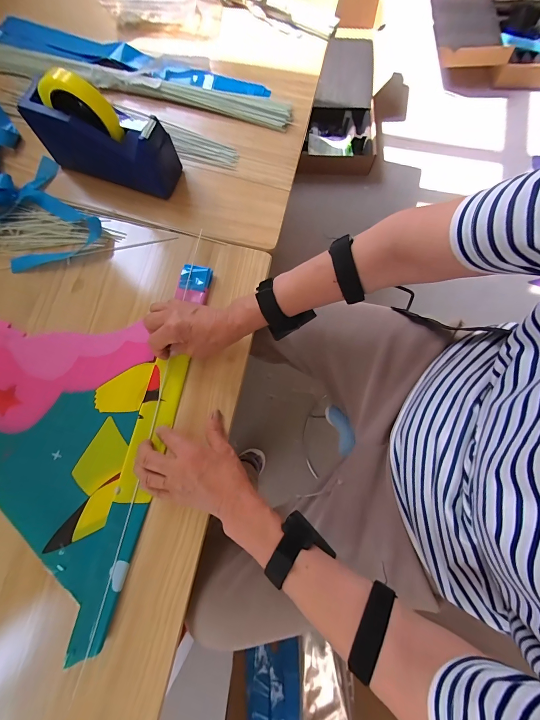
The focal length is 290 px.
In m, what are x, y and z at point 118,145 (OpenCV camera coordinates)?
(-0.218, -0.308, 0.424)

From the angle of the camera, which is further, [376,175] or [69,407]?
[376,175]

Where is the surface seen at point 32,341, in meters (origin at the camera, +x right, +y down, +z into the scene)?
(-0.356, -0.027, 0.442)

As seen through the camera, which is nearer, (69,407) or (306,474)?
(69,407)

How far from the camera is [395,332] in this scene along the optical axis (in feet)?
1.404

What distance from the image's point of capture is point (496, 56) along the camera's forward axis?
1.065 metres

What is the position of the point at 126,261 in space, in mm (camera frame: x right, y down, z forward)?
(-229, -157, 471)

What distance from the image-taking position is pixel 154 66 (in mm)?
540

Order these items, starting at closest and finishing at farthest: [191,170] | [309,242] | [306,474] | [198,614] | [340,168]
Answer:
[198,614]
[191,170]
[306,474]
[340,168]
[309,242]

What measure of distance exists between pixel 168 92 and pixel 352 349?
1.827ft

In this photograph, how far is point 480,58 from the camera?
106.2 cm

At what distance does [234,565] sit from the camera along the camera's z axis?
422 mm

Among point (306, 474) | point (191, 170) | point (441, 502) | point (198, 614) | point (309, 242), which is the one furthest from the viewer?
point (309, 242)

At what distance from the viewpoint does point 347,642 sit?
25.8 centimetres

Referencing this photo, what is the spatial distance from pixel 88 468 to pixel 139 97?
640mm

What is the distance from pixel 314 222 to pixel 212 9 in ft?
2.177

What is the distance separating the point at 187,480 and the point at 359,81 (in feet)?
4.702

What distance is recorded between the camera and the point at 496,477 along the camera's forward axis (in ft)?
0.723

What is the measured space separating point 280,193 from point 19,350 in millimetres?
477

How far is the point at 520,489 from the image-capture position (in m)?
0.204

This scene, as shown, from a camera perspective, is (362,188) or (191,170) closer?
(191,170)

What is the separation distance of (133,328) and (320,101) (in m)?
1.151

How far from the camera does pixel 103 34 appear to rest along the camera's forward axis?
58.0cm
